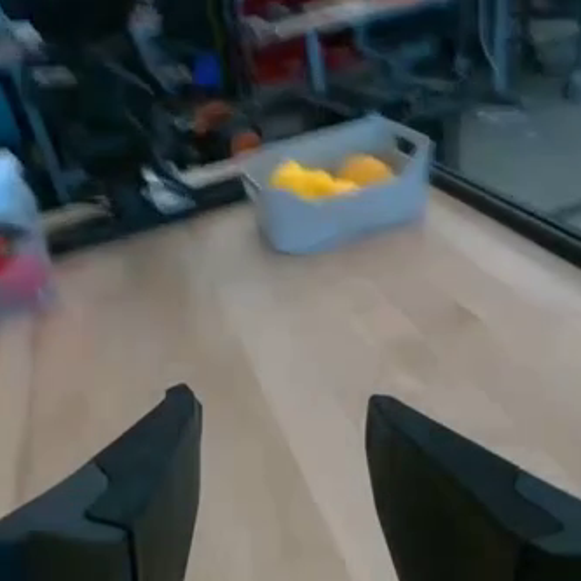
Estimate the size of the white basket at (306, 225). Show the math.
Physical size ≈ 19.0 cm
Edge pixels: (257, 210), (429, 158)
Size in pixels = sqrt((429 - 257)^2 + (210 - 158)^2) = 180 px
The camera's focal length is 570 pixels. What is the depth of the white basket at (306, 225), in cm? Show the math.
Depth = focal length * physical size / size in pixels = 570 * 19.0 / 180 = 60.2 cm
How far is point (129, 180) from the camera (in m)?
0.734
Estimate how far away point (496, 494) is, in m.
0.068
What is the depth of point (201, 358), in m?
0.495
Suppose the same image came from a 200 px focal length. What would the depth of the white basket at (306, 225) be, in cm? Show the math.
Depth = focal length * physical size / size in pixels = 200 * 19.0 / 180 = 21.1 cm
